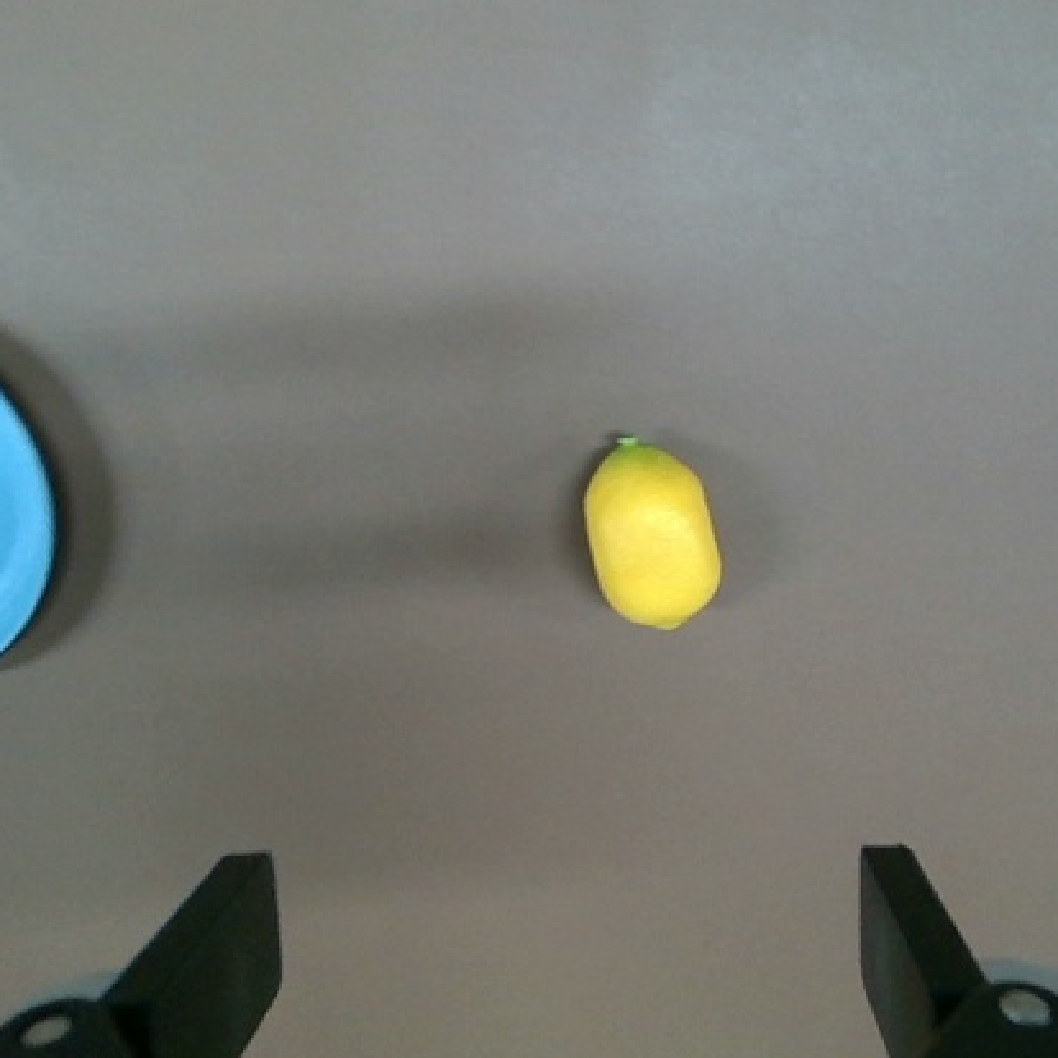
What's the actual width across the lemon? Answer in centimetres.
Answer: 5.8 centimeters
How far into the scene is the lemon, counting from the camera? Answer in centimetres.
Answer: 44.6 centimeters
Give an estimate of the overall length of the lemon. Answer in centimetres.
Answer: 9.2 centimeters
